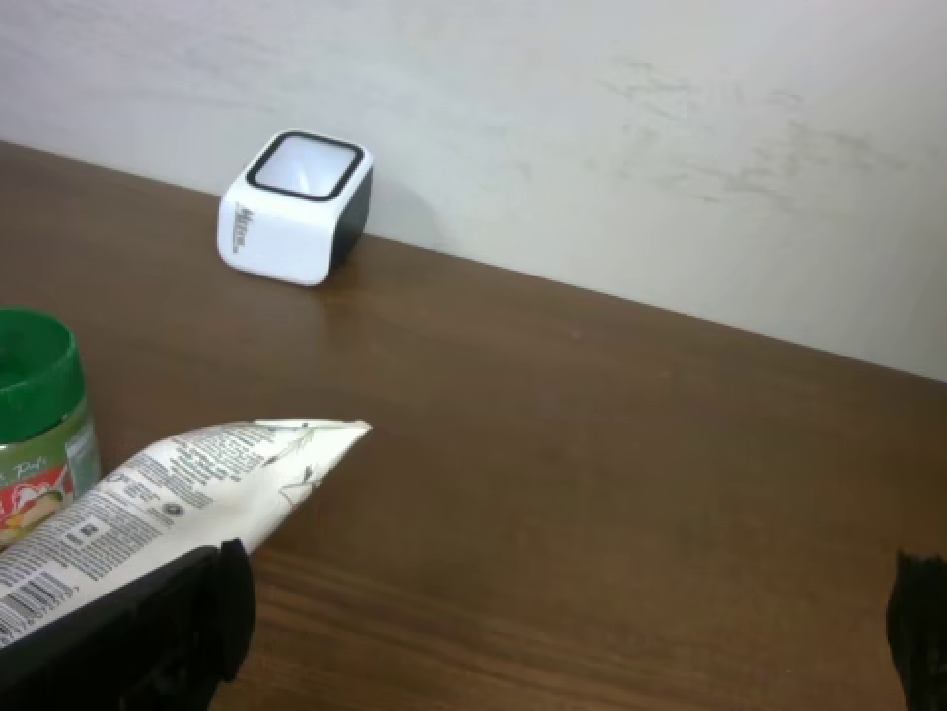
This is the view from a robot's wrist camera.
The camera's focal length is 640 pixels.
pointing at the barcode at x=40, y=593: required horizontal and vertical move
Give it in cm. Roughly is fine. Write numbers in words.
=> left by seventeen centimetres; down by eight centimetres
Does the green round lid lie left or right of the jaws?
=> left
How far ahead of your fingertips is the green round lid, counting only the way the gripper faces, in cm? Roughly is fine. Write numbers in words.
=> fourteen centimetres
